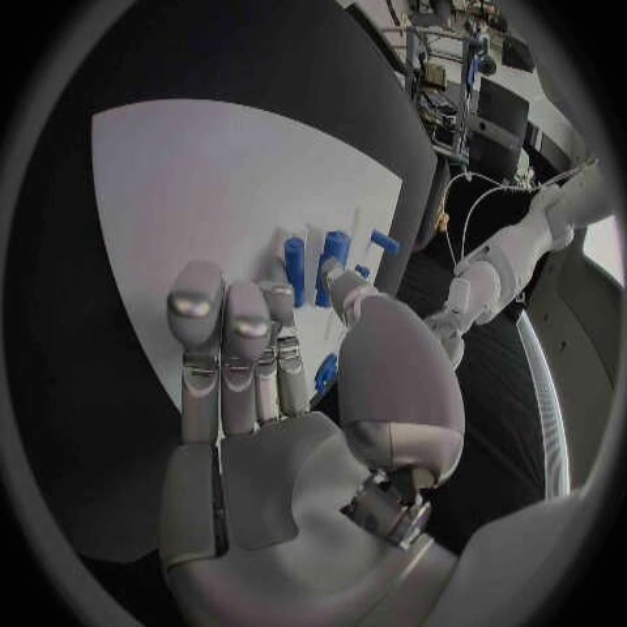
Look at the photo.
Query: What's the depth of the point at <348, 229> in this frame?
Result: About 203 millimeters.
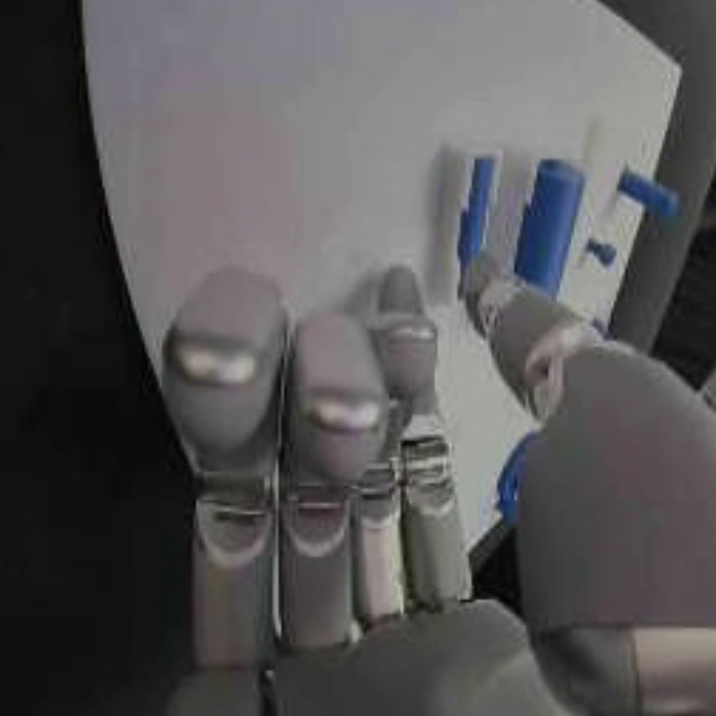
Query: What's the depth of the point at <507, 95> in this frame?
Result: About 143 millimeters.
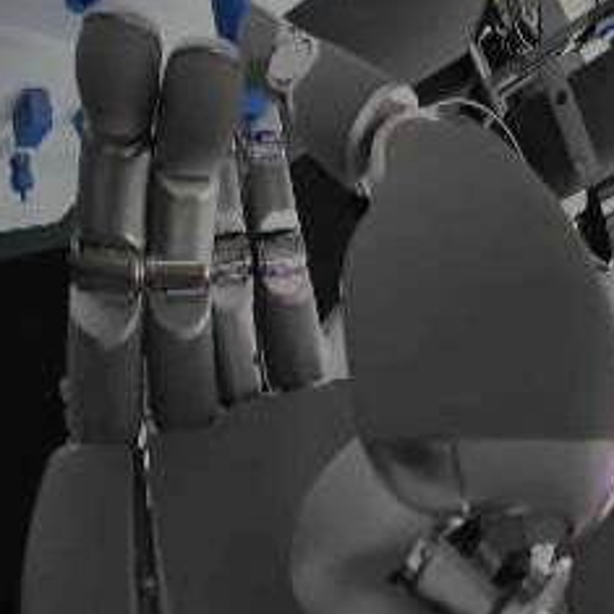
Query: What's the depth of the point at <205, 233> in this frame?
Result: About 85 millimeters.
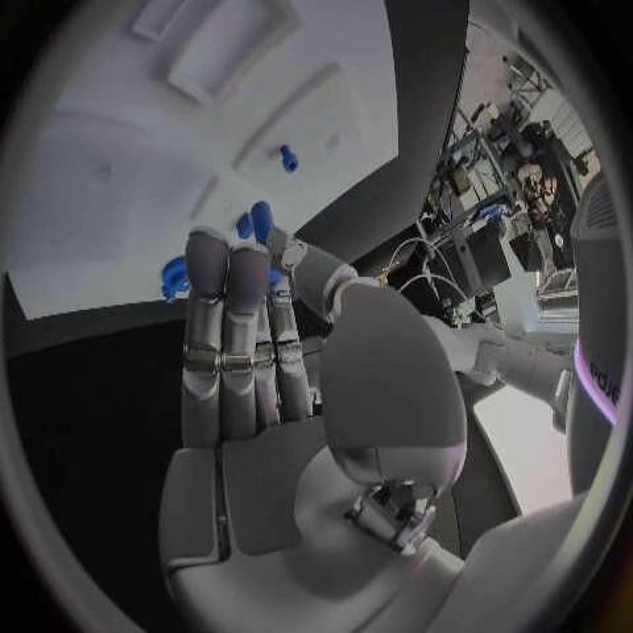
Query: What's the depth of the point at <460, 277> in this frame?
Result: About 896 millimeters.
